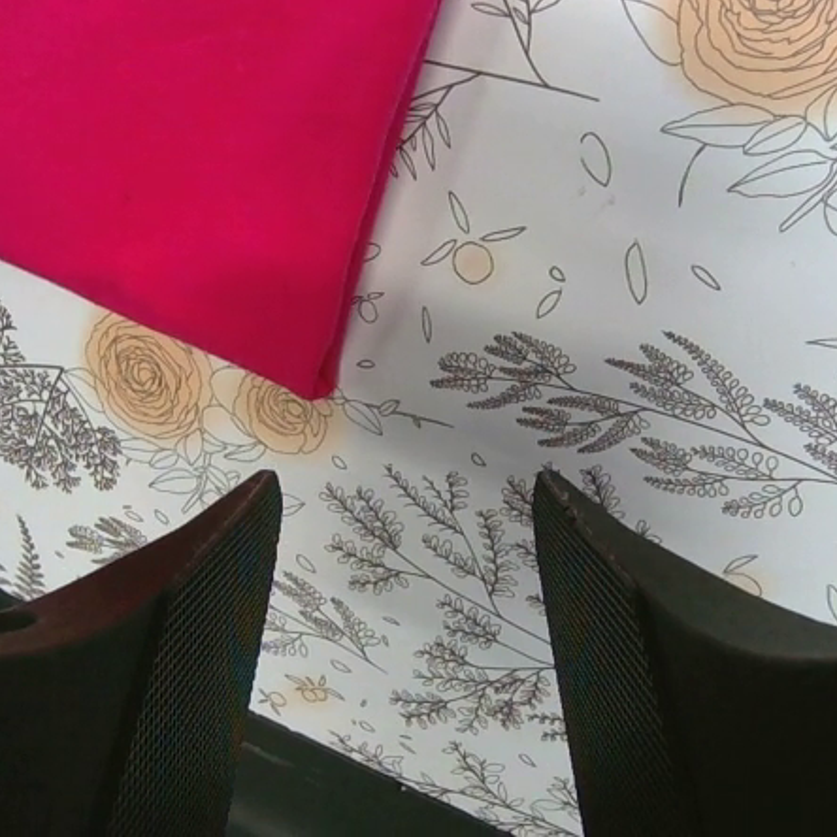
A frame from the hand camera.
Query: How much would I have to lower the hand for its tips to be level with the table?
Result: 3.5cm
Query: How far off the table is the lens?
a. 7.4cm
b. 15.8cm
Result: b
